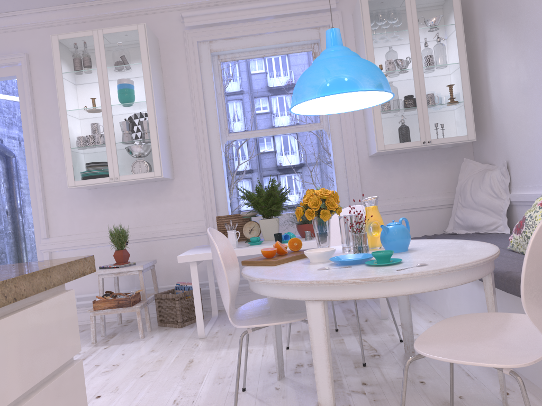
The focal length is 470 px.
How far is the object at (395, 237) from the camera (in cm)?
220.7
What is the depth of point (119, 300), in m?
3.614
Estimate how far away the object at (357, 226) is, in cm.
218.6
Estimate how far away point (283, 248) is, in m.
2.363
